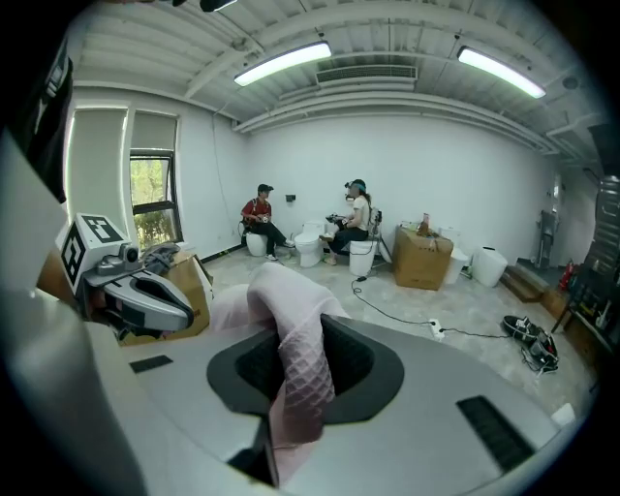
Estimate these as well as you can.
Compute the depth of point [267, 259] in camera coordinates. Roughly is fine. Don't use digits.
two hundred fifty-one centimetres
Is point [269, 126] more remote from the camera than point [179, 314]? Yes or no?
yes
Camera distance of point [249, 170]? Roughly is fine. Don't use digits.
two hundred ninety-eight centimetres
